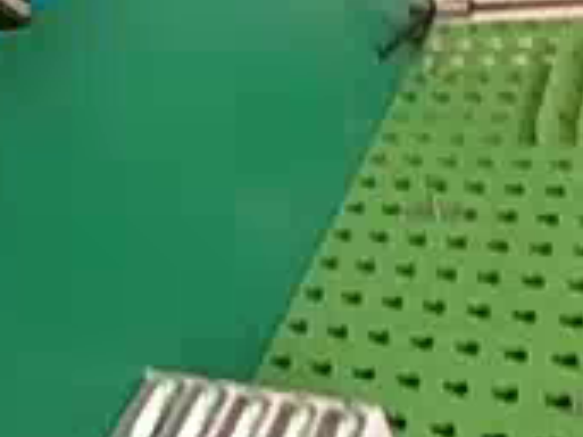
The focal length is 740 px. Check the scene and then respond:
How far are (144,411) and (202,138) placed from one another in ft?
0.84

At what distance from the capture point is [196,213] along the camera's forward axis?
70.6 centimetres

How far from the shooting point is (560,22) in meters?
1.15

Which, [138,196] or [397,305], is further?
[397,305]

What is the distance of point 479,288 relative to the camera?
0.81 metres

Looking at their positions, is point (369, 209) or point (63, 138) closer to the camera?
point (63, 138)

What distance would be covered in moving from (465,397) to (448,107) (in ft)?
1.64

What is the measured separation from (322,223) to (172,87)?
332 millimetres

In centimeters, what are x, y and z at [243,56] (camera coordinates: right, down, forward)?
(-4.6, -16.3, 75.9)

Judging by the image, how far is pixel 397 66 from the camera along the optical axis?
1.13 metres

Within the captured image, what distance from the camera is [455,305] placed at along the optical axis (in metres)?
0.80

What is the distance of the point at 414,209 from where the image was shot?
93.0 cm

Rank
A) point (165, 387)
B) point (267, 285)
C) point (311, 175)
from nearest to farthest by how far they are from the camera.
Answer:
point (165, 387), point (267, 285), point (311, 175)

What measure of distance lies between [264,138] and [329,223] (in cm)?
19.1

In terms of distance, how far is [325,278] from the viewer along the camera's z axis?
2.917ft

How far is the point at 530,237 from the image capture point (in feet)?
2.74

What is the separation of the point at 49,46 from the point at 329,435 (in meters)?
0.35

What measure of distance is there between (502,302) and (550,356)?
0.292 ft

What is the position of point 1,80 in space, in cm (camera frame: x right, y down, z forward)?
(-19.0, -9.1, 51.1)

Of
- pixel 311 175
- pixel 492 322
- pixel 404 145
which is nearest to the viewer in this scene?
pixel 492 322

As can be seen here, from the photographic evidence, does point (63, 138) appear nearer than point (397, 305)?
Yes

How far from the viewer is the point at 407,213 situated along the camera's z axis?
0.93m

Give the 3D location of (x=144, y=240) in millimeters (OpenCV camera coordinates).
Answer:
(-123, 20, 647)
